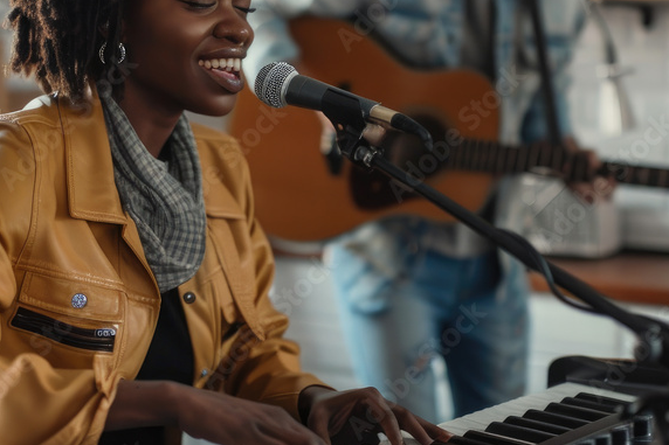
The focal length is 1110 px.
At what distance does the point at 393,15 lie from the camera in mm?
2792

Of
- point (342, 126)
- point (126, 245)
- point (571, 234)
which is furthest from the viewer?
point (571, 234)

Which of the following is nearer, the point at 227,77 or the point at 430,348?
the point at 227,77

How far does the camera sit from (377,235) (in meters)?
2.72

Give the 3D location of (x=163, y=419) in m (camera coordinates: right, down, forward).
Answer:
(-0.19, 0.22, 1.25)

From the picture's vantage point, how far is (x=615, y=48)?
11.7 ft

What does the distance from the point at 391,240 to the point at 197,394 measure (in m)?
1.47

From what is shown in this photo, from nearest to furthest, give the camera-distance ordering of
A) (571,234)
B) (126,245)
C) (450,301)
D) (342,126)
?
1. (342,126)
2. (126,245)
3. (450,301)
4. (571,234)

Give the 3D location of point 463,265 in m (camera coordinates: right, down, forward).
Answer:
(0.30, 0.10, 2.62)

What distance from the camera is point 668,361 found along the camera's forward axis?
1.01 m

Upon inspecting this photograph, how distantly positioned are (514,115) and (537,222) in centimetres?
79

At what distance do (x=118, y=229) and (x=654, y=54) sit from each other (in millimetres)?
2512

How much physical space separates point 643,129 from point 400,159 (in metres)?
1.08

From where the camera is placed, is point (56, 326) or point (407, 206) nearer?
point (56, 326)

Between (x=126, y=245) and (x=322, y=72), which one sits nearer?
(x=126, y=245)

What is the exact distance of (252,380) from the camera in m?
1.64

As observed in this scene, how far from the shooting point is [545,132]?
9.15 feet

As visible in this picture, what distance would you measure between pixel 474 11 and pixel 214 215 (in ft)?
4.26

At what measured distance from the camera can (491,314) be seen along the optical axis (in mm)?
2632

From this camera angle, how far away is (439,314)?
2639mm

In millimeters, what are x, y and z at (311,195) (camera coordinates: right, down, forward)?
(-61, -72, 2968)

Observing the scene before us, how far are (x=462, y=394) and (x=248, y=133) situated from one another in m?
0.92

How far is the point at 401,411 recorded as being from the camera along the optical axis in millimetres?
1387
